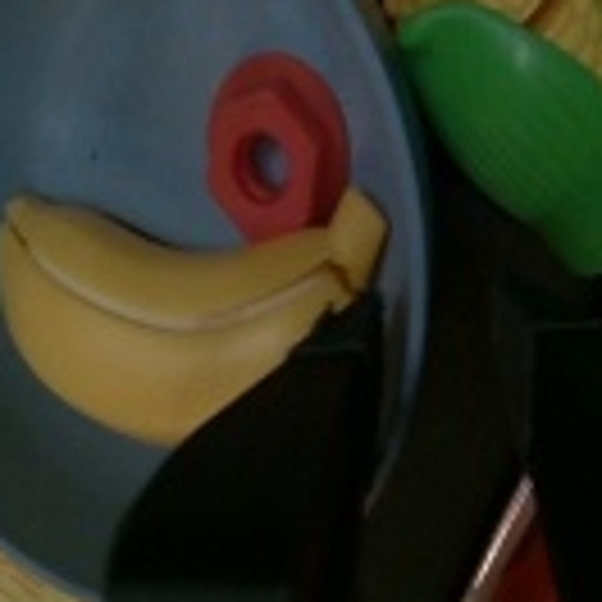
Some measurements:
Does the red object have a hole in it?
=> Yes, it does.
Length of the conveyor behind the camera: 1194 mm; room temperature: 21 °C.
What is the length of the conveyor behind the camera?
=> The conveyor behind the camera is 1194 mm long.
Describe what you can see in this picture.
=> A yellow toy banana and a red nut-shaped piece sit in a bluish-grey dish. A green object lies outside the dish at the upper right, and dark gripper parts reach in from the bottom. The image is dim and a bit blurry.
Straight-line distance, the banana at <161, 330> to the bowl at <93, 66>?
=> 50 mm.
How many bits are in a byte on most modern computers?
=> Eight bits.
